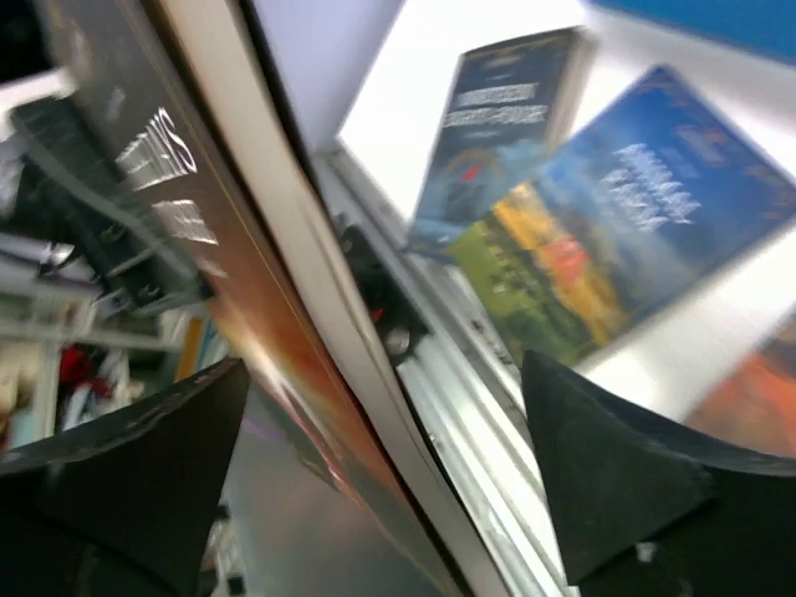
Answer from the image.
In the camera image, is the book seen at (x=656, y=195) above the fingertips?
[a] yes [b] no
a
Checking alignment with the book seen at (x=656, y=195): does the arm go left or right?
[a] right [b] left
a
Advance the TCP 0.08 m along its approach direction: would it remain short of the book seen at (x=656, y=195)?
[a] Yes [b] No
a
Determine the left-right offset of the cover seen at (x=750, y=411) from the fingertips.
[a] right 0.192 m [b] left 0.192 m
a
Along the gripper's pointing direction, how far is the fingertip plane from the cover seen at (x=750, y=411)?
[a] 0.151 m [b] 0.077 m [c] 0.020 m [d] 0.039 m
d
